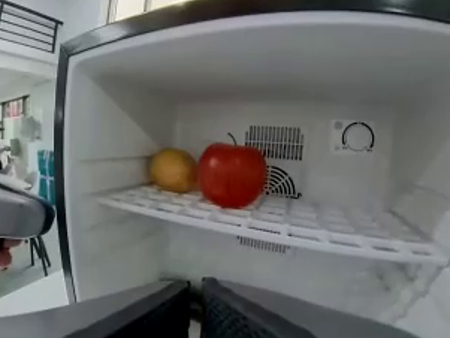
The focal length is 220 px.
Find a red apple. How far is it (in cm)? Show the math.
Position in the image: (230, 171)
Edges: (198, 174), (265, 174)
Span in the image = 265 - 198 = 67 px
True span: about 7.2 cm
Depth = focal length * true span / span in the image = 220 * 7.2 / 67 = 23.6 cm
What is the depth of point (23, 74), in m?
3.673
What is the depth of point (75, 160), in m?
0.230
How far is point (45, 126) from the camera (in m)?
4.013
